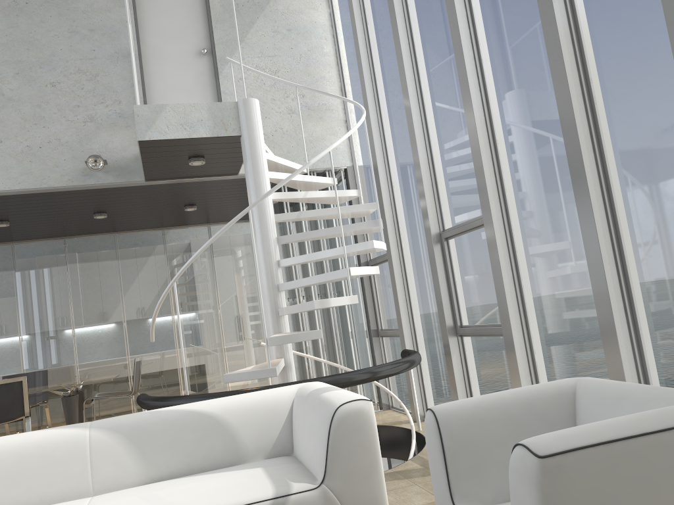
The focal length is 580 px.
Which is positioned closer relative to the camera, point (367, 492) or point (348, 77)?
point (367, 492)

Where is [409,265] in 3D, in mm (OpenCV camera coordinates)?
(673, 120, 5449)

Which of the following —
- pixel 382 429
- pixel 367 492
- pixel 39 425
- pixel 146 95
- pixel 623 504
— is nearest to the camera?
pixel 623 504

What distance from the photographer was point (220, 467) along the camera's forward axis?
306 cm

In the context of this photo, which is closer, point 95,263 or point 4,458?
point 4,458

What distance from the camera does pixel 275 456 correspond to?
3.15 metres

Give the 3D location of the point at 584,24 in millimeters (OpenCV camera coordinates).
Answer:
(1264, -1164, 2978)

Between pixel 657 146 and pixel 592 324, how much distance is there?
1024mm

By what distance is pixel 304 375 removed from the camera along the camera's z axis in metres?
6.21

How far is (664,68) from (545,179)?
966 millimetres

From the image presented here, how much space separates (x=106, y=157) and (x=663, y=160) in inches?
196

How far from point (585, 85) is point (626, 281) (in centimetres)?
102

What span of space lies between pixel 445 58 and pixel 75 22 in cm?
393

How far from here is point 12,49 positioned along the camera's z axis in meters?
5.75

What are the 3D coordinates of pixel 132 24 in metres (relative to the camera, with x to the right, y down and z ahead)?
(-2.14, -2.39, 6.10)

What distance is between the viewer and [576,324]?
3284 mm

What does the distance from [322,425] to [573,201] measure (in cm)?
182

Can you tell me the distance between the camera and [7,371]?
7784 millimetres

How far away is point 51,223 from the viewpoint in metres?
7.18

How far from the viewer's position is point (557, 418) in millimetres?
2104

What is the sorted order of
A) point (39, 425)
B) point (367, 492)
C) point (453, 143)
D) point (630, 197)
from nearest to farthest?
point (367, 492), point (630, 197), point (453, 143), point (39, 425)

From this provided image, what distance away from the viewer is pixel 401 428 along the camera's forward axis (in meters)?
5.25

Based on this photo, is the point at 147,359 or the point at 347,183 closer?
the point at 347,183
